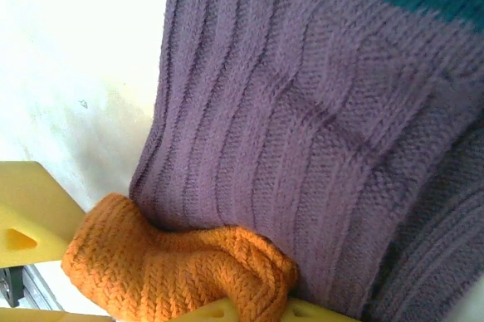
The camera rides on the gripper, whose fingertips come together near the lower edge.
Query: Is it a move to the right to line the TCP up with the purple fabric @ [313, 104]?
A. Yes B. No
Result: A. Yes
